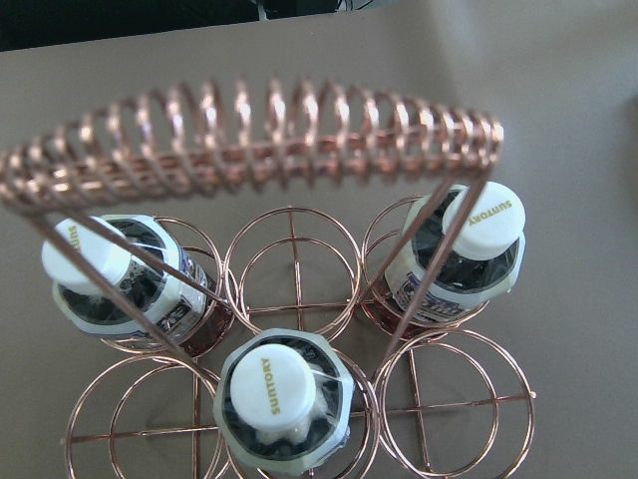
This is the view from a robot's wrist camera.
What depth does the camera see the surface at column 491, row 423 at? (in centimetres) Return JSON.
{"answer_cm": 36}
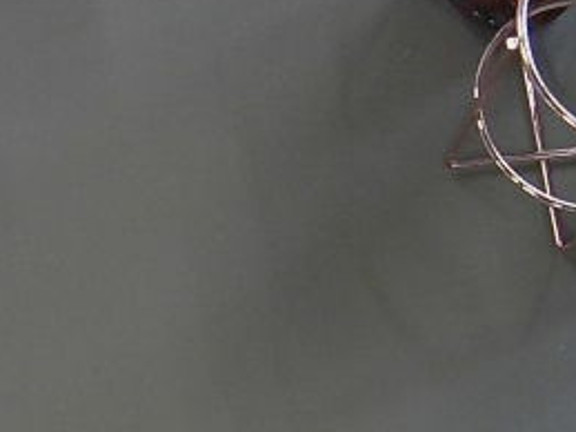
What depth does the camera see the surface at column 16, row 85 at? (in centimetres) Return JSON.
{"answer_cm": 45}
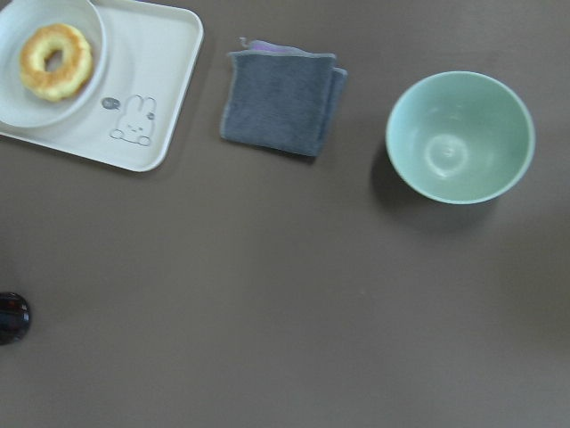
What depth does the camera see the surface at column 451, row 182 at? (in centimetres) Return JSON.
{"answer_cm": 44}
